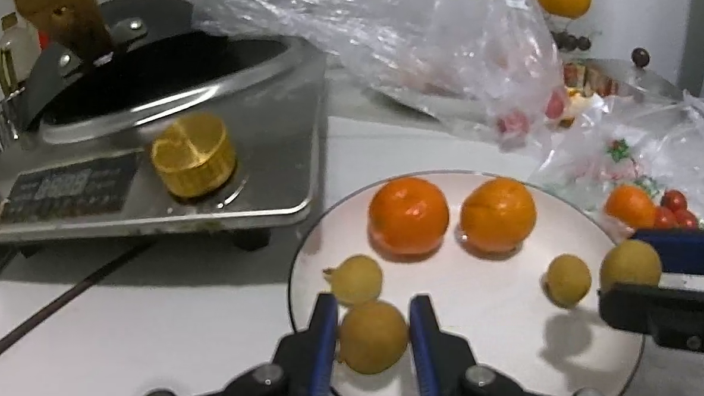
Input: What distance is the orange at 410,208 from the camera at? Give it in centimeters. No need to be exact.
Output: 19 cm
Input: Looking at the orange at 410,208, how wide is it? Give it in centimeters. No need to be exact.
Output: 4 cm
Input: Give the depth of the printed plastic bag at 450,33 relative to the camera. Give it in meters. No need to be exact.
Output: 0.30 m
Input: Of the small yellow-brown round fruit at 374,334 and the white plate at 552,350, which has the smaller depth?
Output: The small yellow-brown round fruit
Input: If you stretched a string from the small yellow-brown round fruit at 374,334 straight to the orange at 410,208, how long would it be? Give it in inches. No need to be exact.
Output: 3 in
